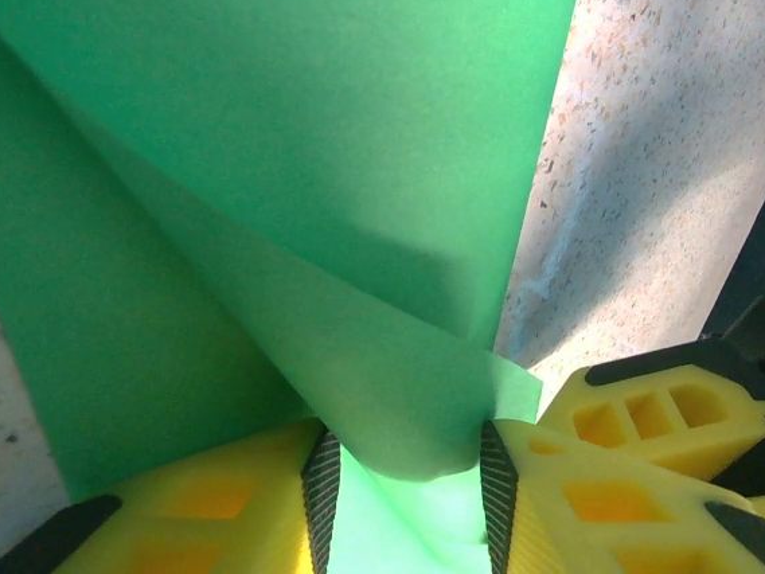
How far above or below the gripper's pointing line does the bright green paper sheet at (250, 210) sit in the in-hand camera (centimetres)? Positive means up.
4.8
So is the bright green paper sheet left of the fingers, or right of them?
left
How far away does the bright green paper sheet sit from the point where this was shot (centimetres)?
6.3
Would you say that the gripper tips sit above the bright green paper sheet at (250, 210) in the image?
no
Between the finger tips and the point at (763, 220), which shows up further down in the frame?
the finger tips
